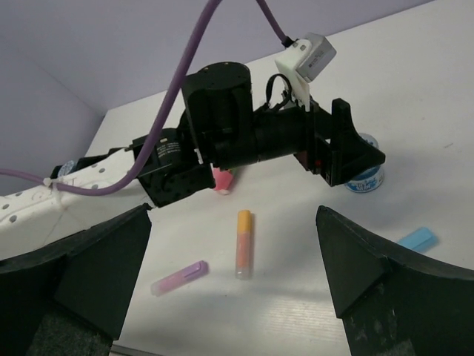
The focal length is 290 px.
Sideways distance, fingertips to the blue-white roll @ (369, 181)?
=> 18.7 cm right.
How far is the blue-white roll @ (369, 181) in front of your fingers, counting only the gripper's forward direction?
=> 18.4 cm.
